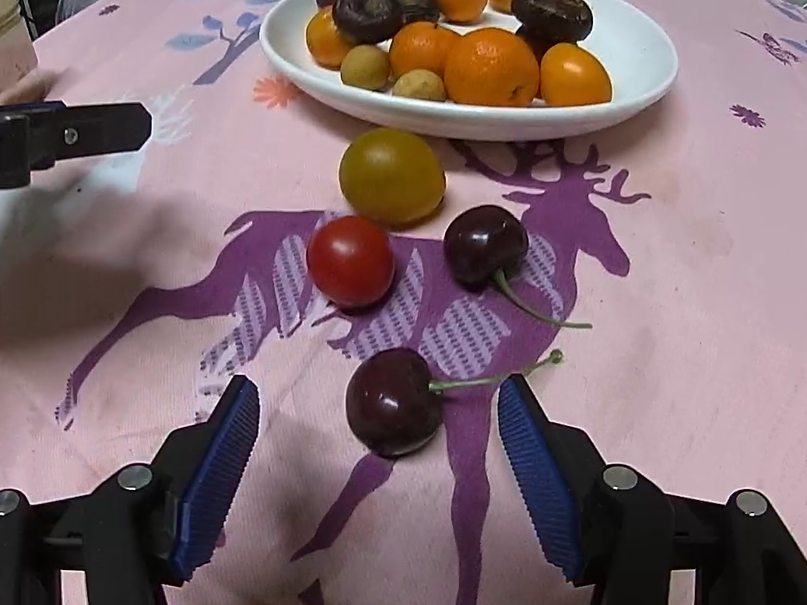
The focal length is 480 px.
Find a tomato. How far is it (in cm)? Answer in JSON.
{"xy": [351, 262], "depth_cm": 15.6}
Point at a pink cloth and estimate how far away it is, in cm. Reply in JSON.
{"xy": [728, 316], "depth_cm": 14.9}
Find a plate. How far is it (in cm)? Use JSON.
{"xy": [635, 75], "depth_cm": 24.5}
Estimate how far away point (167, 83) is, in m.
0.29
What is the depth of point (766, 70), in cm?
27.6
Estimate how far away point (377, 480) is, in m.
0.13
